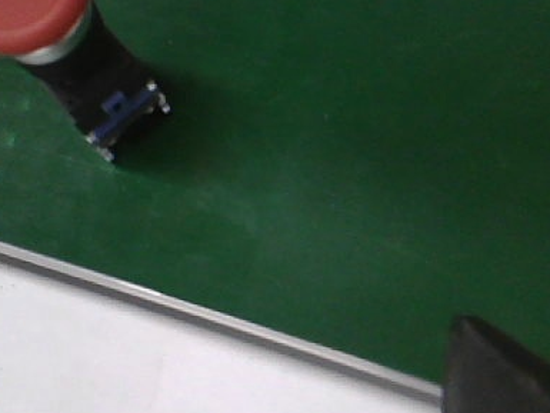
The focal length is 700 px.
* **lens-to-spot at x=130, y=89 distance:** 8.4 inches
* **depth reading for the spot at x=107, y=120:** 8.5 inches
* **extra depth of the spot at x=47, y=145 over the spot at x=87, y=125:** 1.3 inches
